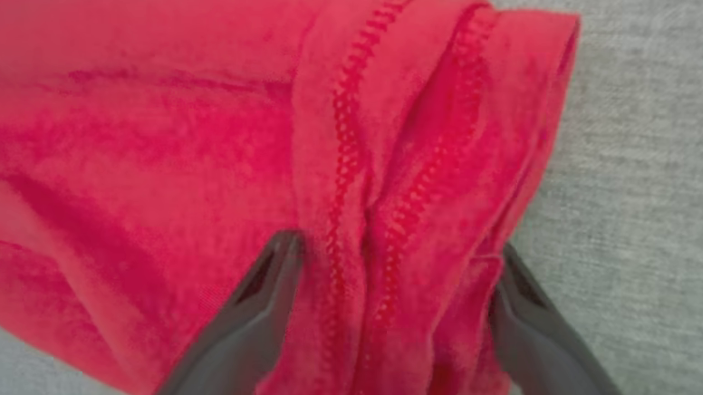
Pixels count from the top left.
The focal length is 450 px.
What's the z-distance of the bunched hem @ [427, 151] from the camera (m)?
0.091 m
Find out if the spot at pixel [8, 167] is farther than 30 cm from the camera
nope
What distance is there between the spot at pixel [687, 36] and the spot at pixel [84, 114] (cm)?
15.3 cm
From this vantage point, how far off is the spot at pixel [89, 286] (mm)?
136 mm
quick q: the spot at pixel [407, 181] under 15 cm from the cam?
yep
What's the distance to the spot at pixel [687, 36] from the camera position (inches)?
3.3 in
